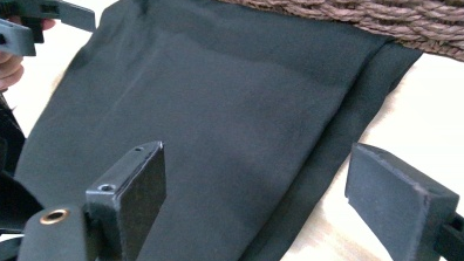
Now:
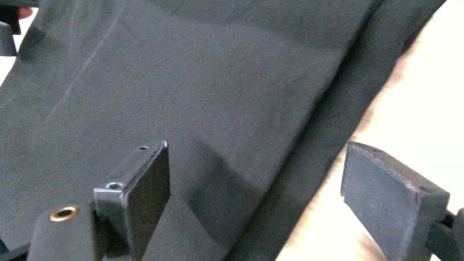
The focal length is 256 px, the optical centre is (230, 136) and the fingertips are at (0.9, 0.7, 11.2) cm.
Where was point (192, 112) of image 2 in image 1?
[226, 128]
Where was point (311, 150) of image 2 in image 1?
[321, 160]
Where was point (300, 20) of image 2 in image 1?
[314, 63]
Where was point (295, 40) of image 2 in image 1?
[310, 78]
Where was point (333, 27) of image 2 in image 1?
[339, 70]
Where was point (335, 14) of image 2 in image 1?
[340, 61]
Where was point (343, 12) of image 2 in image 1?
[346, 60]
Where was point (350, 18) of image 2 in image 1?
[352, 64]
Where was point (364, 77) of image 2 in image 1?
[362, 108]
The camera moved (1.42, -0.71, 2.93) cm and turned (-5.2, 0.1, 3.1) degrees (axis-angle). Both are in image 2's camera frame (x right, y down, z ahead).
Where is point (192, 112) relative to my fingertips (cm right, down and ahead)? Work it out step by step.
In image 1: (226, 128)
Lens distortion: small
Without the rotation = (226, 128) rotated by (5.2, -0.1, -3.1) degrees = (224, 105)
Disparity in x = 224 − 192 = 32 px
Pixels from centre = 224 − 230 = -6 px
Depth = (focal length × move right − pixels from centre × move ahead) ÷ disparity = (256 × 1.42 − (-6) × 2.93) ÷ 32 = (363.52 − (-17.58)) ÷ 32 = 381.1 ÷ 32 = 11.9 cm
Right of the camera = (x − centre x) × depth ÷ focal length = (192 − 230) × 11.9 ÷ 256 = -1.8 cm
Down from the camera = (y − centre y) × depth ÷ focal length = (112 − 136) × 11.9 ÷ 256 = -1.1 cm
From the fingertips = (right, down, depth) − fingertips = (-1.8, -1.1, 11.9) − (0.9, 0.7, 11.2) = (-2.7, -1.8, 0.7) cm
Is that point where the fingertips would close? maybe
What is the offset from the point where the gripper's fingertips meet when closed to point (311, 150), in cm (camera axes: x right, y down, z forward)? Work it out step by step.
In image 1: (321, 160)
Lens distortion: small
Without the rotation = (321, 160) rotated by (5.2, -0.1, -3.1) degrees = (321, 132)
Disparity in y = 132 − 150 = -18 px
Pixels from centre = 132 − 136 = -4 px
Depth = (focal length × move down − pixels from centre × move ahead) ÷ disparity = (256 × (-0.71) − (-4) × 2.93) ÷ (-18) = (-181.76 − (-11.72)) ÷ (-18) = -170.04 ÷ (-18) = 9.4 cm
Right of the camera = (x − centre x) × depth ÷ focal length = (311 − 230) × 9.4 ÷ 256 = 3.0 cm
Down from the camera = (y − centre y) × depth ÷ focal length = (150 − 136) × 9.4 ÷ 256 = 0.5 cm
From the fingertips = (right, down, depth) − fingertips = (3.0, 0.5, 9.4) − (0.9, 0.7, 11.2) = (2.1, -0.2, -1.8) cm
Is that point where the fingertips would close? maybe
